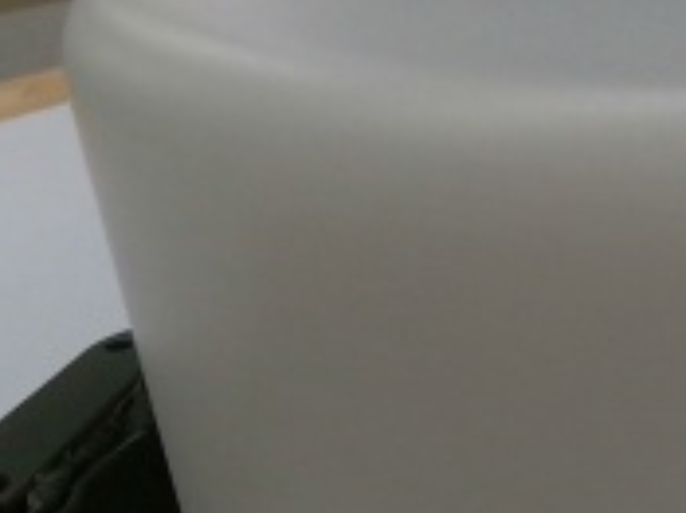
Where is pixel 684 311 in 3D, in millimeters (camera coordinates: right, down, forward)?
(18, 3, 42)

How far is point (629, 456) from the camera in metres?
0.047

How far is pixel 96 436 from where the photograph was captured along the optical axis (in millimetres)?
78

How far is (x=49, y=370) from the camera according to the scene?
0.884 ft

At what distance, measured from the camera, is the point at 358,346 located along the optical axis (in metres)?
0.050

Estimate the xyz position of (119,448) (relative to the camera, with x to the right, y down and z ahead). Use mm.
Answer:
(-19, 17, 78)

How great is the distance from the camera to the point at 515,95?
1.69 inches

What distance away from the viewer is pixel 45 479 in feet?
0.238

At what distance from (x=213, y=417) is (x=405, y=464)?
0.016m

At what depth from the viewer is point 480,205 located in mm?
43

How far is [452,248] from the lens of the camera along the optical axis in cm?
4.5

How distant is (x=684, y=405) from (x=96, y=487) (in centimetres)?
5.1

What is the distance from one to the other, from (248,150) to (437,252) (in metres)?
0.012

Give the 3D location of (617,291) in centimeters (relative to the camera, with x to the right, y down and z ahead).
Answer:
(1.4, 0.2, 4.3)

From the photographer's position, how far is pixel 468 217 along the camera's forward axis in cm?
4.4

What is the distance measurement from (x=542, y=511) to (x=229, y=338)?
0.023 metres
